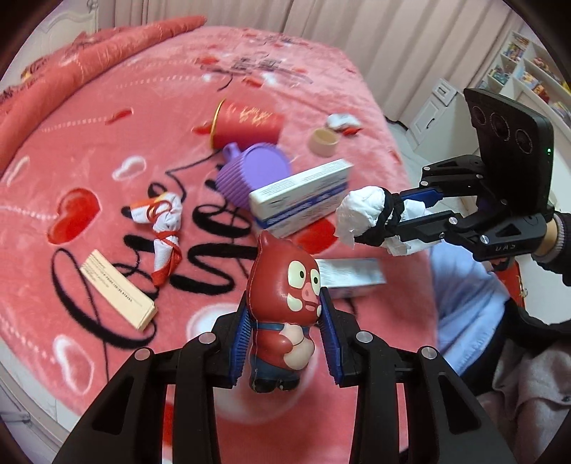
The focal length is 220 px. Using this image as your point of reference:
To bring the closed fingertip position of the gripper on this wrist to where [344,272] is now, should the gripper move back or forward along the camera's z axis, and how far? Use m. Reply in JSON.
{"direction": "forward", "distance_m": 0.045}

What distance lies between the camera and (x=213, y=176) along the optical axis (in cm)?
24.3

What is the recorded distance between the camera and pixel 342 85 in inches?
20.30

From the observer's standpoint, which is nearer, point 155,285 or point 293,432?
point 293,432

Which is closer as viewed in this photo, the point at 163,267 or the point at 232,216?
the point at 163,267

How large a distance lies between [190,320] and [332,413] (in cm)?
14.8

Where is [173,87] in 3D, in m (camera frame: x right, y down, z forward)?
(-0.241, -0.348, 0.343)

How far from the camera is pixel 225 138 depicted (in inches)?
8.88

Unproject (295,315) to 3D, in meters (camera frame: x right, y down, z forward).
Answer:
(0.005, 0.030, 0.092)

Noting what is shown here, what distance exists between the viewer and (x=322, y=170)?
205 millimetres

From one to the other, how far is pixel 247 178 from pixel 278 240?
0.102 m

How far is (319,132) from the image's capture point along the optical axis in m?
0.294

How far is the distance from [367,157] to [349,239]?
0.828ft

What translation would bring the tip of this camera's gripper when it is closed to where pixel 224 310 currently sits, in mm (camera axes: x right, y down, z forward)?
(-50, 20, 47)

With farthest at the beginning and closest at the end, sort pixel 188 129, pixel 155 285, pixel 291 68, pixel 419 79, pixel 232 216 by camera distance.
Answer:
pixel 419 79, pixel 291 68, pixel 188 129, pixel 232 216, pixel 155 285

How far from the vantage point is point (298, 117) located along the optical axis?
0.344m

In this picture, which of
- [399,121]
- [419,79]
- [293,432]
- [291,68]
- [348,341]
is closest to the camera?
[348,341]

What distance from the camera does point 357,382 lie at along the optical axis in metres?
0.066

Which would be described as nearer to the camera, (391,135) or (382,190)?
(382,190)

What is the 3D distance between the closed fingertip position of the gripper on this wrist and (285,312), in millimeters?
40

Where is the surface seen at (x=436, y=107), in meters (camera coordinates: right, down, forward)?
(1.212, -1.091, 1.152)

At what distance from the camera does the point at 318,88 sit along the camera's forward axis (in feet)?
1.468

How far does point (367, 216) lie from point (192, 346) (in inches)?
4.68

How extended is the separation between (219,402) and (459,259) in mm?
399

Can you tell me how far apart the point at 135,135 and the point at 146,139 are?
1.17 inches

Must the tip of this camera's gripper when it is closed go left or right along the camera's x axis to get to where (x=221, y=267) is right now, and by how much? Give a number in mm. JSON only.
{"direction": "left", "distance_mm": 56}

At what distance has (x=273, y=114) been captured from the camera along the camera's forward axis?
0.236 metres
